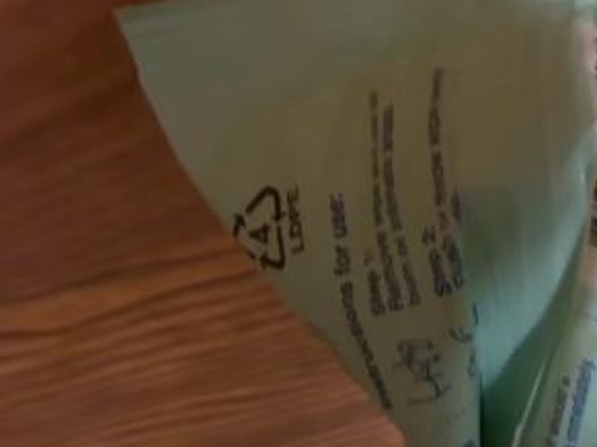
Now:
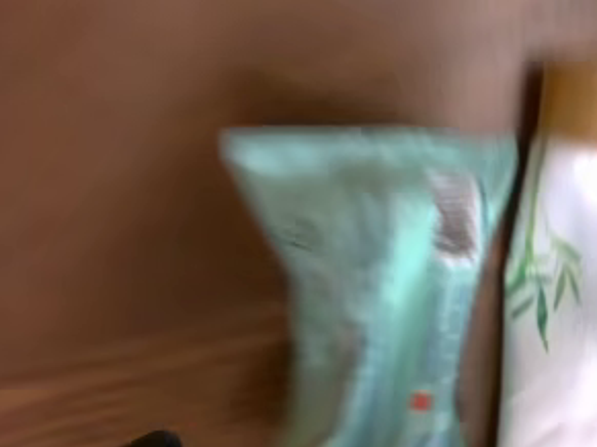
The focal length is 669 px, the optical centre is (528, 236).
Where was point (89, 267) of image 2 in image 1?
[171, 160]
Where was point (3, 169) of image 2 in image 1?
[58, 46]
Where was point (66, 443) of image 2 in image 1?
[167, 349]
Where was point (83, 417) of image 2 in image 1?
[182, 322]
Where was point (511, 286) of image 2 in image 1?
out of view
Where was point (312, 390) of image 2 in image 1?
hidden
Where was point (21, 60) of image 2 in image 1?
out of view
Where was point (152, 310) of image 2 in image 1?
hidden
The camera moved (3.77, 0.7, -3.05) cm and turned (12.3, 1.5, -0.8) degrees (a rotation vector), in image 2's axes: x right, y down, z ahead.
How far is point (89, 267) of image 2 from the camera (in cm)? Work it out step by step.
In image 1: (171, 160)
Lens distortion: too large to triangulate
Depth ≈ 21.6 cm
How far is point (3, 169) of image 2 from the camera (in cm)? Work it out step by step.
In image 1: (58, 46)
Lens distortion: too large to triangulate
Depth ≈ 20.5 cm
